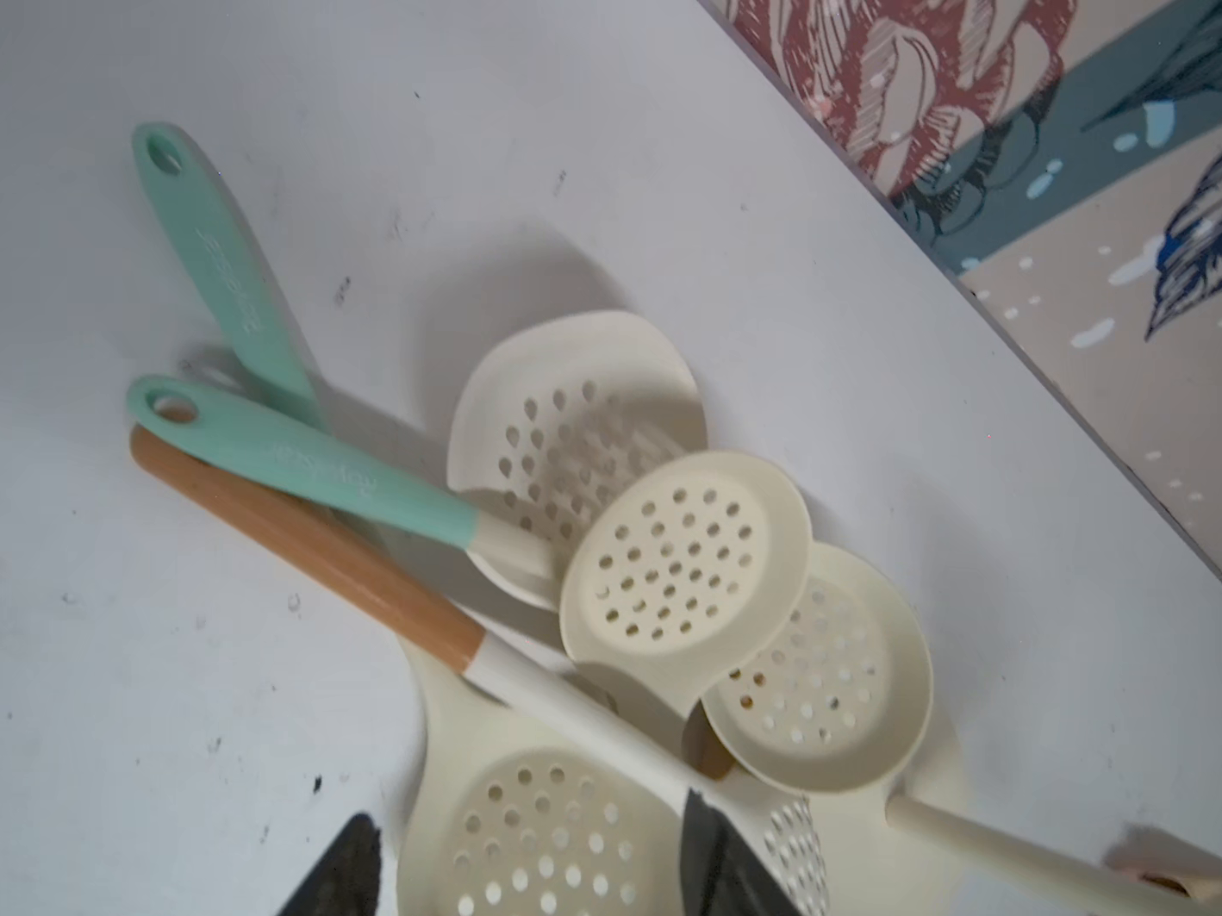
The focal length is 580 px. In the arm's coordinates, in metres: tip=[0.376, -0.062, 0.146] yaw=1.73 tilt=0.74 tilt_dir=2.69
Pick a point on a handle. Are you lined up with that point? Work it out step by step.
Handle: at (200, 217)
Going straight down, the gripper lands at: (364, 694)
Gap right in the picture ≈ -0.061 m
Gap up in the picture ≈ 0.153 m
Picture right, in the arm's axes = (cos(yaw), sin(yaw)) = (cos(1.73), sin(1.73)) = (-0.159, 0.987)
Picture up, in the arm's axes = (-sin(yaw), cos(yaw)) = (-0.987, -0.159)
Move = gap right * picture right + gap up * picture up = -0.061 * (-0.159, 0.987) + 0.153 * (-0.987, -0.159) = (-0.141, -0.085) m
Target = tip + move = (0.376, -0.062) + (-0.141, -0.085) = (0.235, -0.147) m
Distance to move = sqrt((-0.141)^2 + (-0.085)^2) = 0.165 m
Lined up (within 0.02 m)? 0.165 >= 0.02, so no
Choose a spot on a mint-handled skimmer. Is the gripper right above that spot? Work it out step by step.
Mint-handled skimmer: at (240, 436)
Going straight down, the gripper lands at: (364, 694)
Gap right in the picture ≈ -0.045 m
Gap up in the picture ≈ 0.079 m
Picture right, in the arm's axes = (cos(yaw), sin(yaw)) = (cos(1.73), sin(1.73)) = (-0.159, 0.987)
Picture up, in the arm's axes = (-sin(yaw), cos(yaw)) = (-0.987, -0.159)
Move = gap right * picture right + gap up * picture up = -0.045 * (-0.159, 0.987) + 0.079 * (-0.987, -0.159) = (-0.071, -0.057) m
Target = tip + move = (0.376, -0.062) + (-0.071, -0.057) = (0.305, -0.119) m
Distance to move = sqrt((-0.071)^2 + (-0.057)^2) = 0.091 m
Lined up (within 0.02 m)? 0.091 >= 0.02, so no
